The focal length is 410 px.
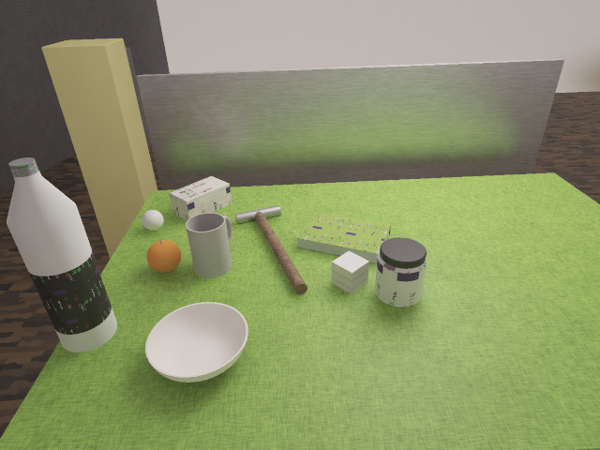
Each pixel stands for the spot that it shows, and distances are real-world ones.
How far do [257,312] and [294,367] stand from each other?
5.55 inches

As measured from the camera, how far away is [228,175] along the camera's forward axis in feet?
4.234

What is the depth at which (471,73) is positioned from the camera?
1.163m

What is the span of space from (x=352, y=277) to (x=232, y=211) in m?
0.433

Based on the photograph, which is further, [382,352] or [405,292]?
[405,292]

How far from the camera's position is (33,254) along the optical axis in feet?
1.851

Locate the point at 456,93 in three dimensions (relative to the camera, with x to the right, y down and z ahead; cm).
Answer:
(45.3, -38.2, 118.9)

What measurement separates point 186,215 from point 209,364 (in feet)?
1.550

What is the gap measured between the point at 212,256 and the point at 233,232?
0.582ft

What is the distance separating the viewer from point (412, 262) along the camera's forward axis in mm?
680

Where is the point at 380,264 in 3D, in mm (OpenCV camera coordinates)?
(139, 69, 712)

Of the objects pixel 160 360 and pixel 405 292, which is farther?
pixel 405 292

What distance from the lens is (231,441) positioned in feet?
1.728

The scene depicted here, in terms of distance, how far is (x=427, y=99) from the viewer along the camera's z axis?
1195 mm

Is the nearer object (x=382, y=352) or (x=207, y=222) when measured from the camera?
(x=382, y=352)

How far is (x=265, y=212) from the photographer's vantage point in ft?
3.292

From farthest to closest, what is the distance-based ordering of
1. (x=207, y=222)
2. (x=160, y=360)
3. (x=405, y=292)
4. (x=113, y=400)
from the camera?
(x=207, y=222), (x=405, y=292), (x=160, y=360), (x=113, y=400)

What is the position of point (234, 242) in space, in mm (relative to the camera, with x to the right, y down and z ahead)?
(-148, 39, 931)

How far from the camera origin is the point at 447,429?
531mm

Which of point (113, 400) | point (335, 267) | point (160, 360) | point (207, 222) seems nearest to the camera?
point (113, 400)

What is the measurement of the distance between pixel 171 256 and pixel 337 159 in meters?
0.655

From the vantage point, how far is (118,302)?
2.510 feet

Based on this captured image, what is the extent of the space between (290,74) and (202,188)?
408 millimetres
